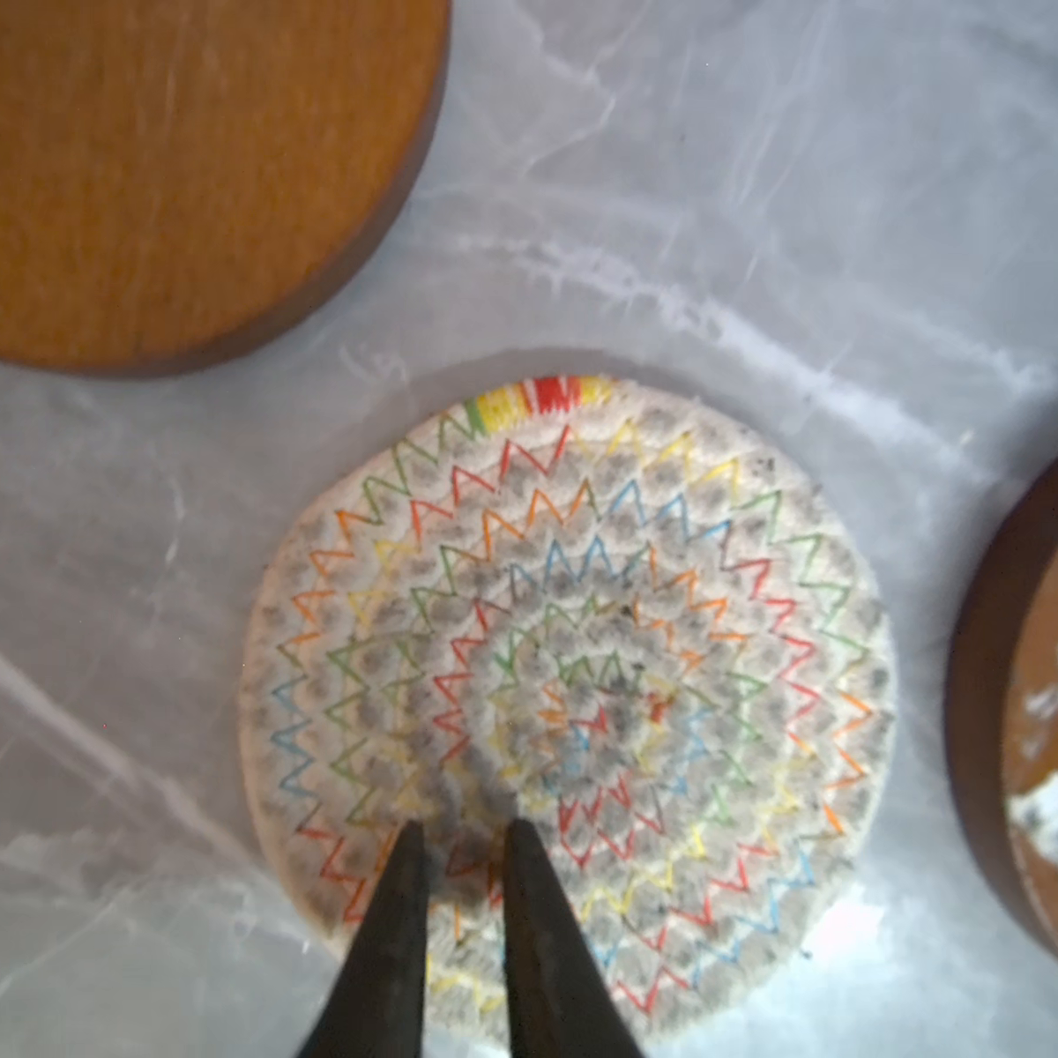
[INFO] the white woven round_width: 10.5 cm
[INFO] depth of the white woven round: 9.5 cm
